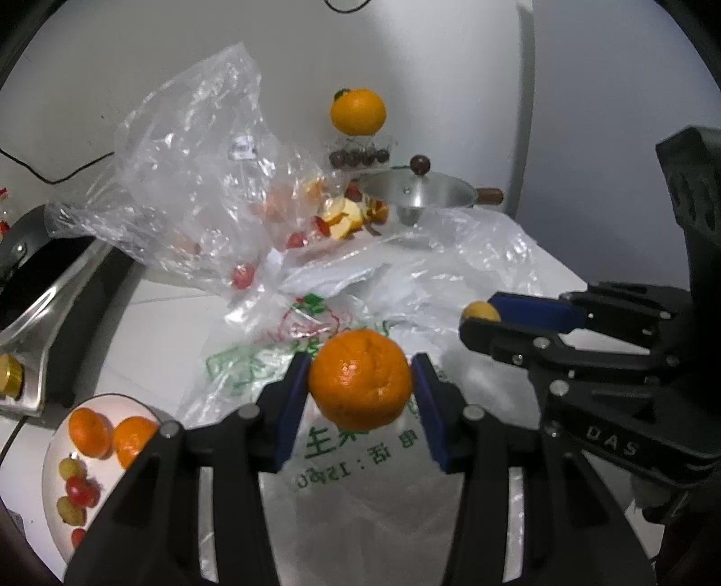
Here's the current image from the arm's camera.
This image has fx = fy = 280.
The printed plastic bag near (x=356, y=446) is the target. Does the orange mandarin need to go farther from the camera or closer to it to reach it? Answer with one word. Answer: farther
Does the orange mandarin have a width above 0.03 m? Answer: Yes.
